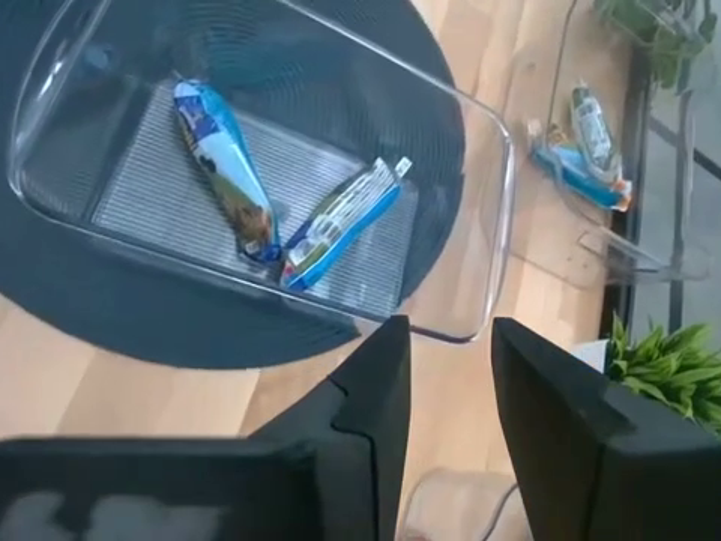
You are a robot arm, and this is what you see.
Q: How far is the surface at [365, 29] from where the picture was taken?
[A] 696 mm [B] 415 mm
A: [B]
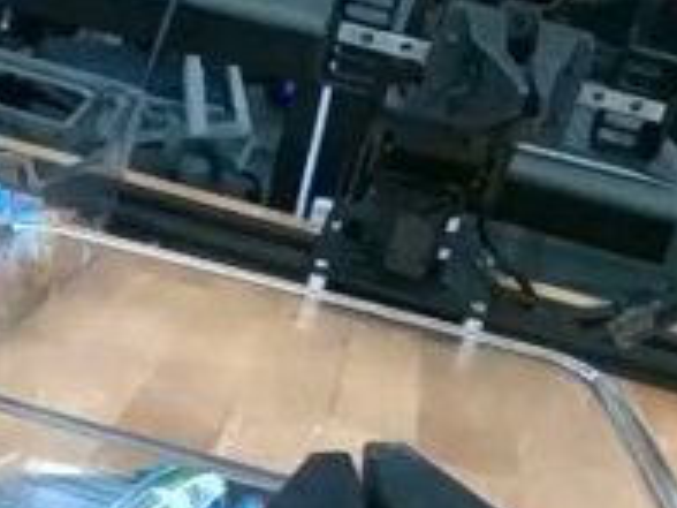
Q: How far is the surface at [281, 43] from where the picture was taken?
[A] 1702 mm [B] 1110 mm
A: [B]
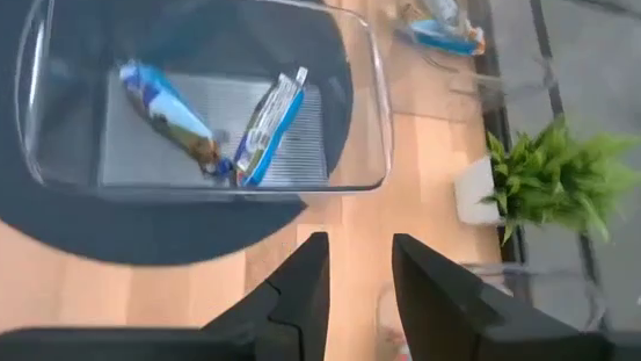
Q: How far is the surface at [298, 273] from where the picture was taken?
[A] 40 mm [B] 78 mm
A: [B]
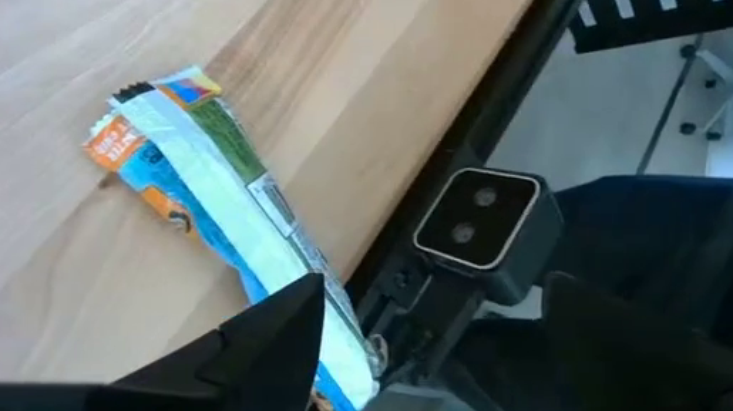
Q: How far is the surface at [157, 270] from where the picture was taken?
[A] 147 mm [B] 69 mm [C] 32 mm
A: [A]
